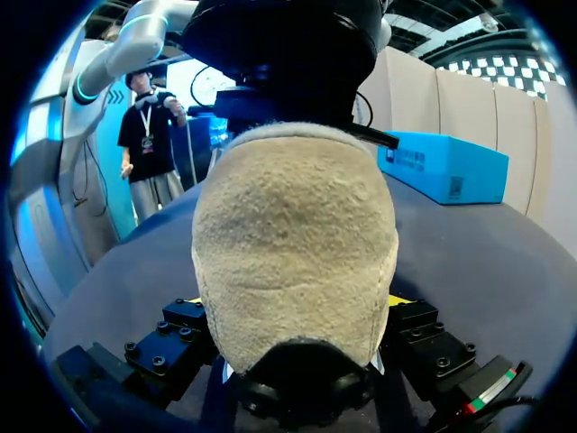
[request] Checking: how far is point column 195, row 143 from my camera right now?
Options: 951mm | 1618mm | 559mm | 2752mm
[reply] 1618mm
[request] What depth would a depth sensor at the camera report for point column 459, row 266?
Options: 275mm | 153mm
[reply] 153mm
[request] From the camera's point of view, which is nearer: point column 420, row 320 or point column 315, row 117?
Options: point column 420, row 320 | point column 315, row 117
[reply] point column 420, row 320
[request] Point column 423, row 211 — depth?
Options: 180mm | 290mm | 112mm
[reply] 290mm
[request] Is point column 398, row 271 nearer to the point the photo was taken from than point column 409, row 290?
Options: No | Yes
[reply] No
[request] Report the point-to-point distance between point column 195, row 143 and point column 315, row 117.
Options: 2023mm | 4100mm
[reply] 2023mm
[request] Work out how far point column 423, row 211 is from point column 420, row 320.
Options: 604mm | 287mm | 136mm | 65mm
[reply] 287mm
[request] Report the point-to-point distance between point column 398, row 271 and point column 409, row 290.
Options: 14mm | 26mm
[reply] 26mm
